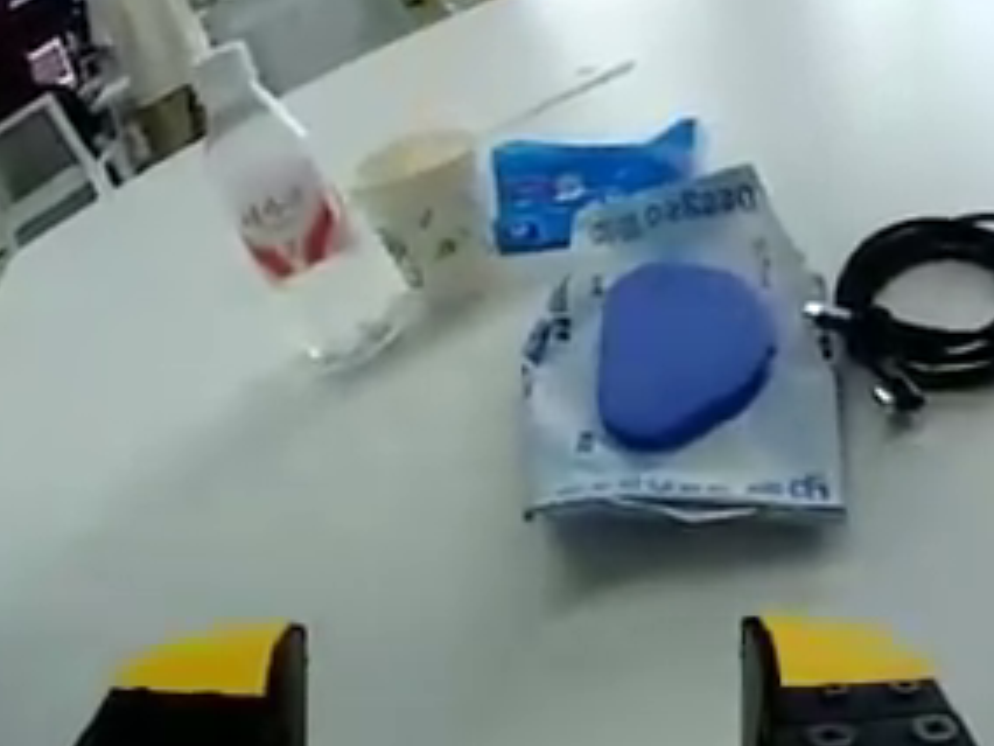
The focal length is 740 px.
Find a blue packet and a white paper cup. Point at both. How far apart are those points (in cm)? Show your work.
Blue packet: at (544, 183), depth ≈ 45.0 cm
White paper cup: at (418, 201), depth ≈ 36.5 cm
Gap across the image ≈ 6.9 cm
Depth gap = 45.0 − 36.5 = 8.5 cm
Distance = √(gap across the image² + depth gap²) = √(6.9² + 8.5²) = 10.9 cm
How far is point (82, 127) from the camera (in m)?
2.362
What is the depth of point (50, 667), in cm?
25.8
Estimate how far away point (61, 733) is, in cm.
22.5
